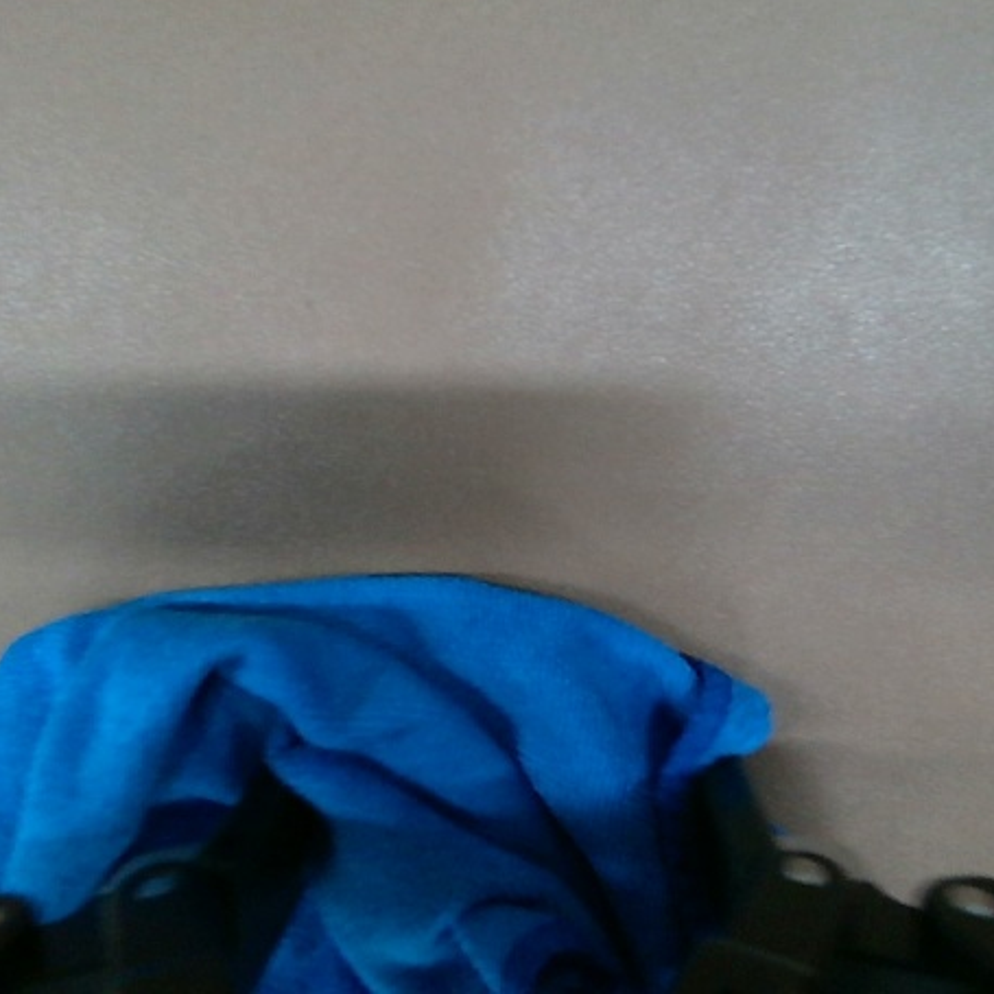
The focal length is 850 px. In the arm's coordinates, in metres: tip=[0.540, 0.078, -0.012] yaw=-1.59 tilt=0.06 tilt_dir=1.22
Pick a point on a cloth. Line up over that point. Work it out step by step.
Cloth: at (451, 700)
Where the gripper would land: (506, 780)
Gap right in the picture ≈ -0.006 m
Gap up in the picture ≈ 0.026 m
Picture right, in the arm's axes = (cos(yaw), sin(yaw)) = (cos(-1.59), sin(-1.59)) = (-0.019, -1.000)
Picture up, in the arm's axes = (-sin(yaw), cos(yaw)) = (1.000, -0.019)
Move = gap right × picture right + gap up × picture up = -0.006 × (-0.019, -1.000) + 0.026 × (1.000, -0.019) = (0.026, 0.006) m
New position = tip + move = (0.540, 0.078) + (0.026, 0.006) = (0.566, 0.084) m
Length of the move = √(0.026² + 0.006²) = 0.027 m
Lined up before moving (within 0.02 m)? 0.027 ≥ 0.02, so no
